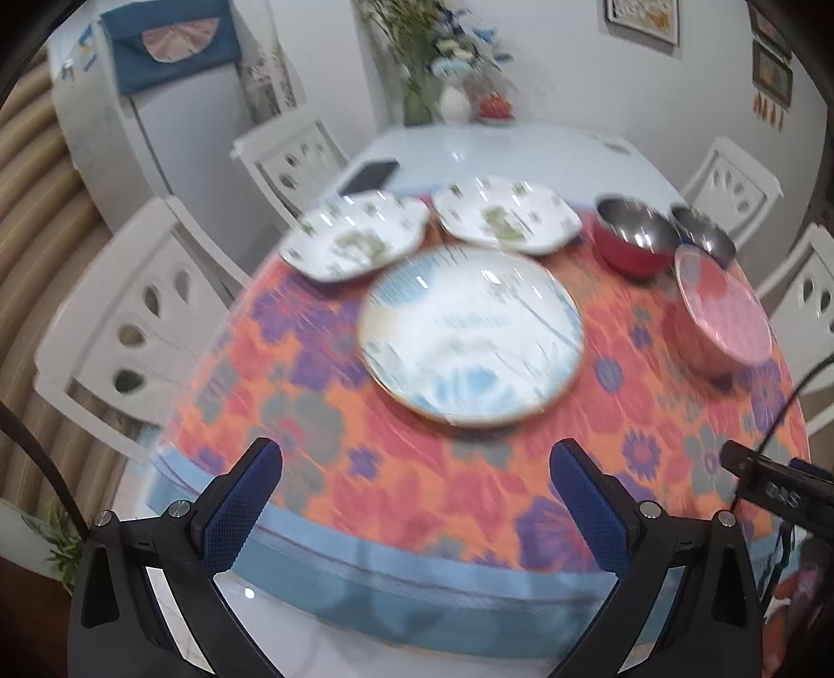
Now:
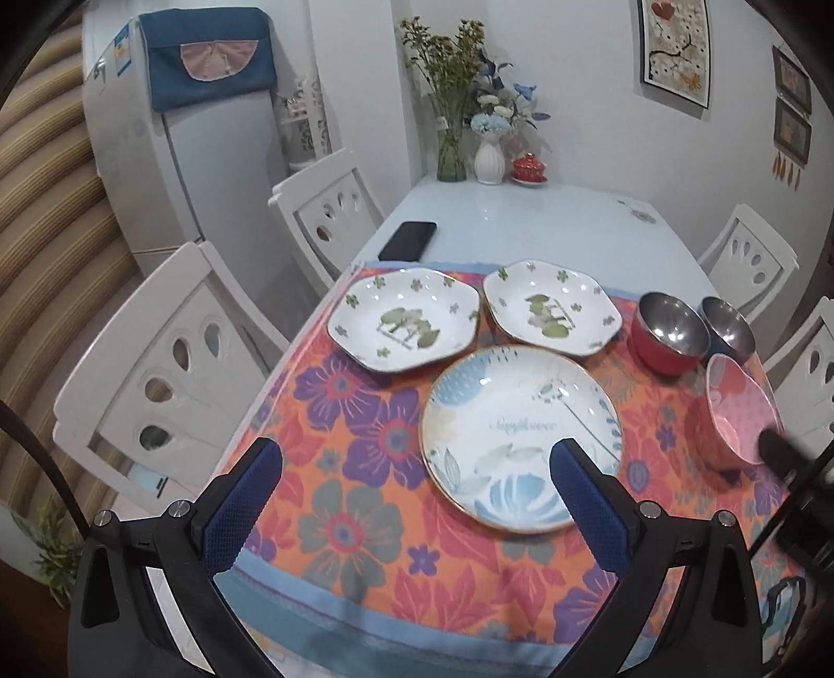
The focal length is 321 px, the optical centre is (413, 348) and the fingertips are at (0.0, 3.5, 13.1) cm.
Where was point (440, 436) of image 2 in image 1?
[382, 333]
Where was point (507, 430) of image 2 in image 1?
[455, 326]
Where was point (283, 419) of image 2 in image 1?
[239, 340]
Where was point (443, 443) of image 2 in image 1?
[384, 339]
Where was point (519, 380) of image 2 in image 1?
[469, 280]
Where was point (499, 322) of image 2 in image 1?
[450, 231]
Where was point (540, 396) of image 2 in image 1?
[492, 293]
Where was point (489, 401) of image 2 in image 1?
[437, 300]
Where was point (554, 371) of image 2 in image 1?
[508, 270]
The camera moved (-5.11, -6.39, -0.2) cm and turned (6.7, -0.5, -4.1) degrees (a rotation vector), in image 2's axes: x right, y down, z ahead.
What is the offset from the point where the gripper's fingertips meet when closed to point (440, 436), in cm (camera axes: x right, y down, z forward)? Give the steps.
In image 1: (382, 333)
Lens distortion: small
Without the rotation = (382, 333) rotated by (-6.7, 0.5, 4.1) degrees = (385, 368)
Parallax in y = 368 − 436 = -68 px
Pixels from centre = 368 − 348 = 20 px
Depth = (focal length × move down − pixels from centre × move ahead) ÷ parallax = (321 × (-6.39) − 20 × (-0.2)) ÷ (-68) = (-2051.19 − (-4)) ÷ (-68) = -2047.19 ÷ (-68) = 30.1 cm
Right of the camera ≈ 2.6 cm
Down from the camera ≈ 8.5 cm
Offset = (right, down, depth) − fingertips = (2.6, 8.5, 30.1) − (0.0, 3.5, 13.1) = (2.6, 5.0, 17.0) cm
Between the fingers? no
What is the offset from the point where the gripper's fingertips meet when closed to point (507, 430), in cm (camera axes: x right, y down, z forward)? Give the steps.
In image 1: (455, 326)
Lens distortion: too large to triangulate
Estimated depth ≈ 30.0 cm
Right of the camera ≈ 9.3 cm
Down from the camera ≈ 8.1 cm
Offset = (right, down, depth) − fingertips = (9.3, 8.1, 30.0) − (0.0, 3.5, 13.1) = (9.3, 4.6, 16.9) cm
Between the fingers? no
